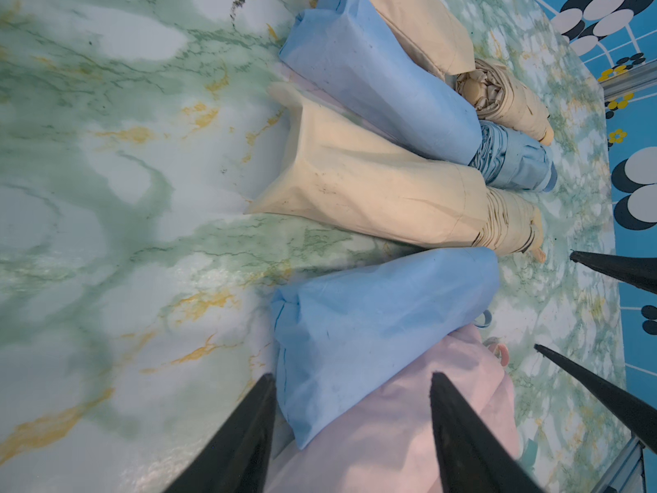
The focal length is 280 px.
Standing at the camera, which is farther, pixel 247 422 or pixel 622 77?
pixel 622 77

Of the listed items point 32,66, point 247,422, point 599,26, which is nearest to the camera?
point 247,422

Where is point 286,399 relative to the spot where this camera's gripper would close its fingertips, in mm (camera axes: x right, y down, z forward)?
(-28, 28, 50)

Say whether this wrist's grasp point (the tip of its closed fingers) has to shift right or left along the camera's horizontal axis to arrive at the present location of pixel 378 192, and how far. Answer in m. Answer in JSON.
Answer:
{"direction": "right", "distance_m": 0.022}

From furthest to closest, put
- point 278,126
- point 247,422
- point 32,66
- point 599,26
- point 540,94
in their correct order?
point 599,26, point 540,94, point 278,126, point 32,66, point 247,422

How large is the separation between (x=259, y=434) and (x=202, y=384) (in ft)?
0.253

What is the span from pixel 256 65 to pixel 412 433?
0.725 ft

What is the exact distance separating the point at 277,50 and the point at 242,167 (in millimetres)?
77

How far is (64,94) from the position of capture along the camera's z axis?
0.401 ft

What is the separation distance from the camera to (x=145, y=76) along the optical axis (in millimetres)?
137

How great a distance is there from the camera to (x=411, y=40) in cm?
19.4

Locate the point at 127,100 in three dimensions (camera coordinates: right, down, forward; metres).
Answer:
(-0.094, -0.064, 0.133)

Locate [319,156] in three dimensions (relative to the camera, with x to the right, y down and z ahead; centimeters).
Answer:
(-0.4, -4.3, 13.7)

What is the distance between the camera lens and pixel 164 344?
139 mm

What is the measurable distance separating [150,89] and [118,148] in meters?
0.032

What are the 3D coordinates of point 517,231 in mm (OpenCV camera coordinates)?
(176, -13, 244)

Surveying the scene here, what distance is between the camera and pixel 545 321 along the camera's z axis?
1.178 feet

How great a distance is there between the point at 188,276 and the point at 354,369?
94mm

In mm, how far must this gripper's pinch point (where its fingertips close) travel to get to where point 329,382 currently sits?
42

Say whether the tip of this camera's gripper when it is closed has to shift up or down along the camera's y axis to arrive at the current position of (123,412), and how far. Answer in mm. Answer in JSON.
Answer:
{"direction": "down", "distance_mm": 22}

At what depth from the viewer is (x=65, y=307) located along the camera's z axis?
0.399ft

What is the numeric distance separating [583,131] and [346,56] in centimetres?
60.1

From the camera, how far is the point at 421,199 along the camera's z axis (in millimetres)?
171

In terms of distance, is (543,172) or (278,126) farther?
(543,172)

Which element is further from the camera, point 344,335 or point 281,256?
point 281,256

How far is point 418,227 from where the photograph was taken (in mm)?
179

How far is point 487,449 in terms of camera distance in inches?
2.50
